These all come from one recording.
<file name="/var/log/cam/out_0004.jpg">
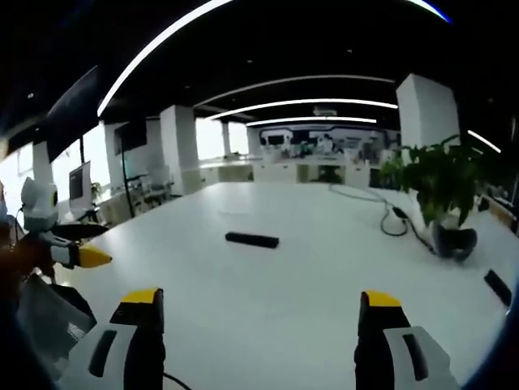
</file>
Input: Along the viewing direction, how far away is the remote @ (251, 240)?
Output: 1.5 ft
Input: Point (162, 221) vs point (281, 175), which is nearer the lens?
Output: point (162, 221)
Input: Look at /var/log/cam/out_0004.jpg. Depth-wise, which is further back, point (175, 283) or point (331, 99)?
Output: point (331, 99)
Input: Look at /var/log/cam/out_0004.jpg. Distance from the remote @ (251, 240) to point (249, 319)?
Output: 0.8 ft
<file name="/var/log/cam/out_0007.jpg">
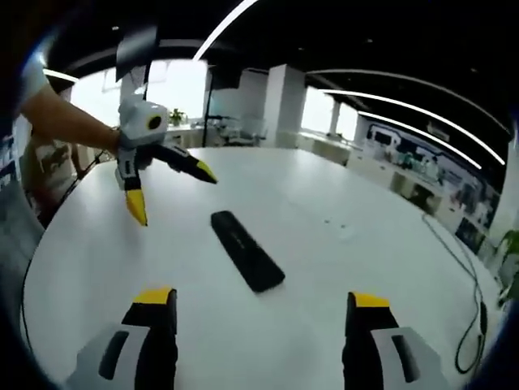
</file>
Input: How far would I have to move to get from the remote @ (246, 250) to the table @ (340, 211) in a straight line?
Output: 0.8 ft
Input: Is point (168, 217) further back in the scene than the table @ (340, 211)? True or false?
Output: false
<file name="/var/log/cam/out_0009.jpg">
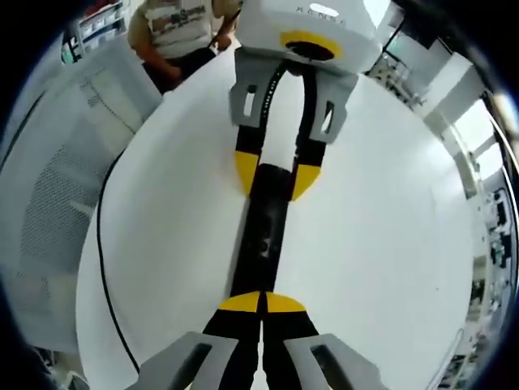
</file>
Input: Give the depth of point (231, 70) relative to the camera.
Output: 0.8 ft
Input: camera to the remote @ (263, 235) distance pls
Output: 0.5 ft
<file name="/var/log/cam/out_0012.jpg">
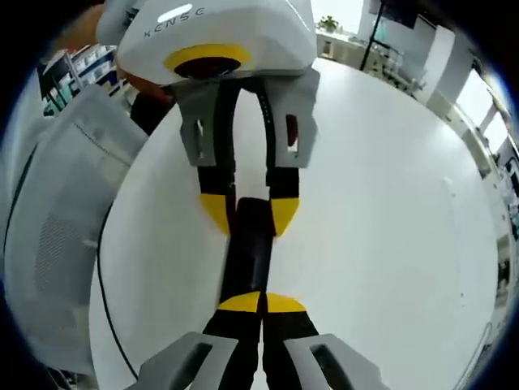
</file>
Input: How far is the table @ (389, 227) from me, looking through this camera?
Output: 0.5 ft
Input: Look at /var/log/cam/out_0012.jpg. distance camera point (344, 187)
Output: 0.6 ft
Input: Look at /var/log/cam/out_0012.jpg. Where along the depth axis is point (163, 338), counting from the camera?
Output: 0.4 ft
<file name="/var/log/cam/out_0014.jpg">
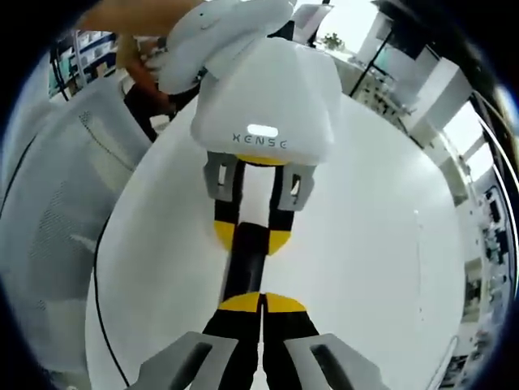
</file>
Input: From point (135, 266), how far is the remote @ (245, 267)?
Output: 0.5 ft
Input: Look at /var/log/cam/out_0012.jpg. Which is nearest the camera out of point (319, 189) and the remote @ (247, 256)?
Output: the remote @ (247, 256)
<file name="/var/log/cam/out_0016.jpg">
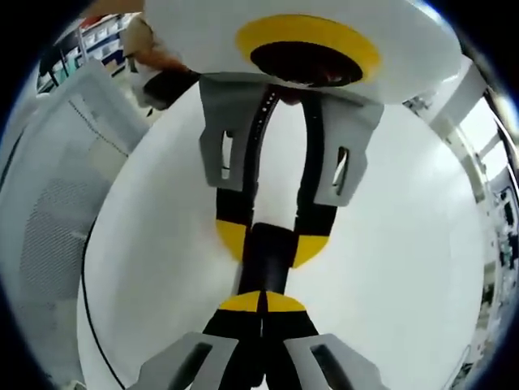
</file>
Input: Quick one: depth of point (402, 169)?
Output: 0.7 ft
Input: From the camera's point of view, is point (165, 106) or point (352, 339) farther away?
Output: point (165, 106)
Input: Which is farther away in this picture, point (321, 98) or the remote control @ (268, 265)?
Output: the remote control @ (268, 265)
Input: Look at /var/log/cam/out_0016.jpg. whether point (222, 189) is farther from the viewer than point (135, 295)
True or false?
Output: false
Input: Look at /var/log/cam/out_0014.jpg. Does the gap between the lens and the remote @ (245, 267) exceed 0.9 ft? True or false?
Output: false
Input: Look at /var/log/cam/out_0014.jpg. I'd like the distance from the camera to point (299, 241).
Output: 0.7 ft
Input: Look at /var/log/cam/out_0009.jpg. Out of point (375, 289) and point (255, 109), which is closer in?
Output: point (255, 109)
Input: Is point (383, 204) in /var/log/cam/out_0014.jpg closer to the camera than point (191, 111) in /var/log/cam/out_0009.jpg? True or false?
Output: false
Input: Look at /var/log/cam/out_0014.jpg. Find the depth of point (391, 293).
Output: 0.7 ft
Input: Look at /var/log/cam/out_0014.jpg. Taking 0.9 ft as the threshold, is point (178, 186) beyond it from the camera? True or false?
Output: false
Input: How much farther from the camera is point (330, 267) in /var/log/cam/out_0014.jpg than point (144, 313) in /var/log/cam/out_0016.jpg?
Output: 0.3 ft
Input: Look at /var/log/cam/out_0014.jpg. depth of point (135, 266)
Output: 0.5 ft
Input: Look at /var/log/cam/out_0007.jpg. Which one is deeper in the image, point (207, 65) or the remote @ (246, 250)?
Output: point (207, 65)
